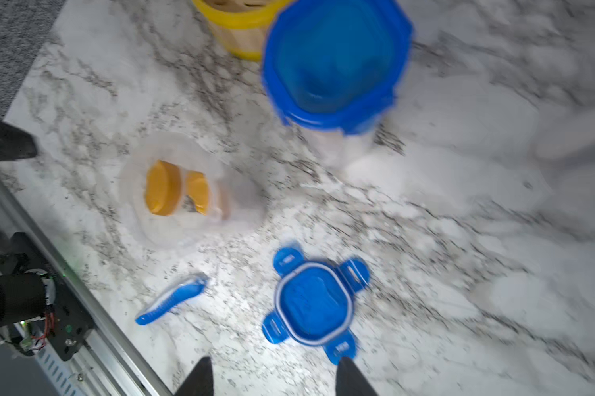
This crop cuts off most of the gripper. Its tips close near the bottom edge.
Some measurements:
how far till the fingertips are even with the closed blue-lidded tub near column 337, row 62
1: 5.0 in 2: 2.5 in
1
Work out how far left or right the closed blue-lidded tub near column 337, row 62 is from the claw.
1: 1.4 in left 2: 1.4 in right
2
